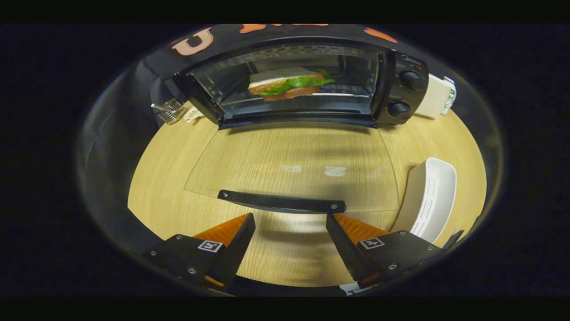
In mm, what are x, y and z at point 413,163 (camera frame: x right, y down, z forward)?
(202, -5, 170)

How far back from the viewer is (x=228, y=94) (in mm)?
251

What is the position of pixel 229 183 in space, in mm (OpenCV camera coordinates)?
(-96, 31, 224)

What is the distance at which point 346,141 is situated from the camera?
0.212m

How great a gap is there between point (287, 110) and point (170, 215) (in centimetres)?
34.2

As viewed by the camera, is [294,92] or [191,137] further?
[191,137]

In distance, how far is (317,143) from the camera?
8.68 inches

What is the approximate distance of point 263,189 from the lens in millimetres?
207

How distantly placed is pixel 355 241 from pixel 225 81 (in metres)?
0.352

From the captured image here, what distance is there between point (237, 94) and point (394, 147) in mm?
330

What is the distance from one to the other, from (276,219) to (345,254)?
0.380 feet

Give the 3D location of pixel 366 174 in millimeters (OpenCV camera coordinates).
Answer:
(109, 13, 184)

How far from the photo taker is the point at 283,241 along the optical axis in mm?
167

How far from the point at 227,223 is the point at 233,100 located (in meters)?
0.261

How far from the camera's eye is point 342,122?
20.1cm

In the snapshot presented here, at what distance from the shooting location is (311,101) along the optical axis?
229 mm

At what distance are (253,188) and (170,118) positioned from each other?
51.2cm

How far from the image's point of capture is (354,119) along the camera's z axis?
7.78 inches

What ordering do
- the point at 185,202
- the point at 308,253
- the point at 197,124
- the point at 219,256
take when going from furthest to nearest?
the point at 197,124 > the point at 185,202 > the point at 308,253 > the point at 219,256

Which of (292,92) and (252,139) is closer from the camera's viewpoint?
(292,92)

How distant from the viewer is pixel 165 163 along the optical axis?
0.295 meters

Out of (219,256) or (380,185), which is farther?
(380,185)

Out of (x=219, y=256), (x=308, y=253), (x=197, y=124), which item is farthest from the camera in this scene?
(x=197, y=124)
